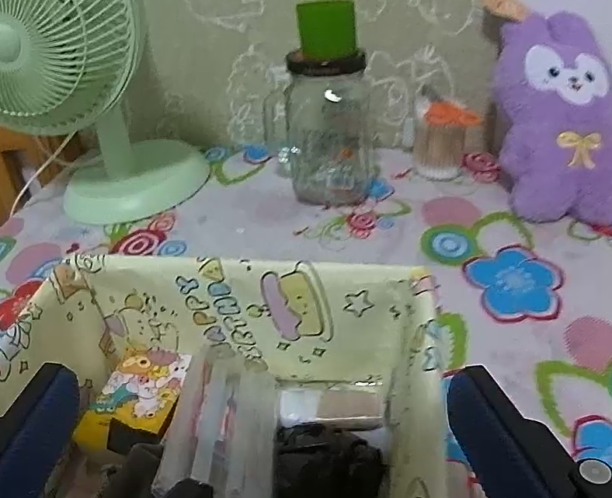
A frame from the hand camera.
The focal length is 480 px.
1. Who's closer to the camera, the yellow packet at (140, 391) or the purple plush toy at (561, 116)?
The yellow packet
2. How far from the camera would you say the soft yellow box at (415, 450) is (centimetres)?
15.5 centimetres
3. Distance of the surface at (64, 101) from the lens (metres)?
0.355 metres
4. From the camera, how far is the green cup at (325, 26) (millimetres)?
367 millimetres
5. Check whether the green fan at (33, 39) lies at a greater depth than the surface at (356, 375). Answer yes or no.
Yes
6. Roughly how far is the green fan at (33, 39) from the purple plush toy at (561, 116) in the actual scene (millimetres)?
455 millimetres
